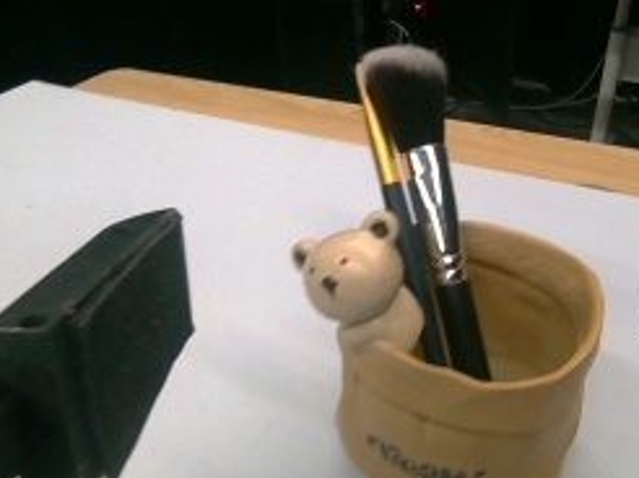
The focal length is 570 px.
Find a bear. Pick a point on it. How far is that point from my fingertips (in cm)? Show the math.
Where the fingertips would meet: pixel (418, 257), depth ≈ 11.2 cm
Bear: pixel (349, 263), depth ≈ 14.7 cm
Forward = object depth − fingertip depth = 14.7 − 11.2 = 3.5 cm
Right of the fingertips ≈ -1.5 cm
Down from the fingertips ≈ 0.4 cm
Straight-line distance = √(forward² + right² + down²) = √(3.5² + (-1.5)² + 0.4²) = 3.8 cm
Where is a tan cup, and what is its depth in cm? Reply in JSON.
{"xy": [461, 440], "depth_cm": 15.4}
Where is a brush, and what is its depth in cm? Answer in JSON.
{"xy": [403, 68], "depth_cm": 18.0}
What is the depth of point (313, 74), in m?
1.53
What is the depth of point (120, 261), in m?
0.08
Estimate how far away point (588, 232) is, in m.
0.31
